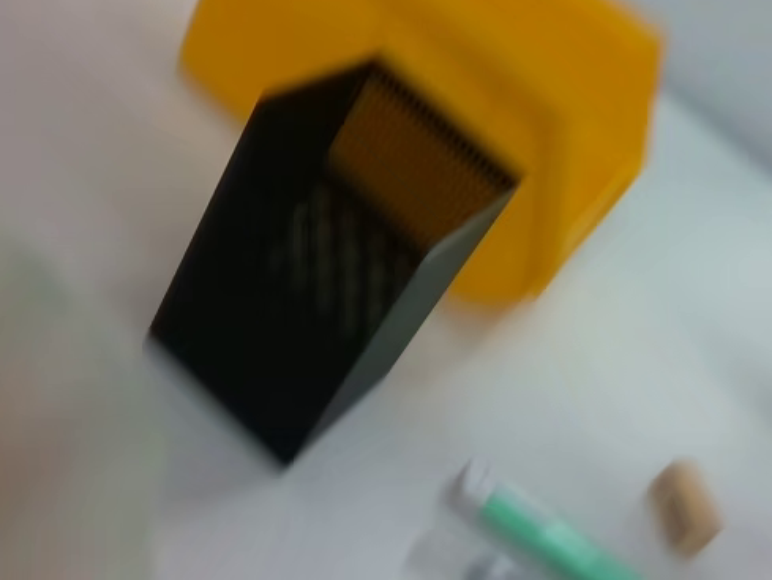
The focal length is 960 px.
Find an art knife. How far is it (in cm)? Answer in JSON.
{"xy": [548, 534], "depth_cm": 40.8}
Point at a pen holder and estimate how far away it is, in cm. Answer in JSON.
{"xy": [327, 266], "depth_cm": 31.3}
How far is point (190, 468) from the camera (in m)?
0.35
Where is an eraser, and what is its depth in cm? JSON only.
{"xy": [682, 506], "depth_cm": 43.2}
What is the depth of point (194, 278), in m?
0.34
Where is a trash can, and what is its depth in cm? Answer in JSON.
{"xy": [415, 29], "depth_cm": 42.2}
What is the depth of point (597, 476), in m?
0.45
